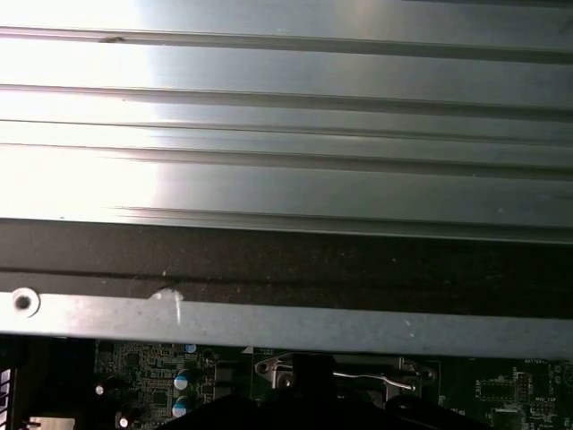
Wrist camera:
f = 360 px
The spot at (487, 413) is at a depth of 20.0 cm.
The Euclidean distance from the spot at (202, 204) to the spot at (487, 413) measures 20.7 cm.
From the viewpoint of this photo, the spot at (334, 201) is 21.9 cm away.
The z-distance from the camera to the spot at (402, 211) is 21.6 cm.
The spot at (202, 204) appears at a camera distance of 22.1 cm.
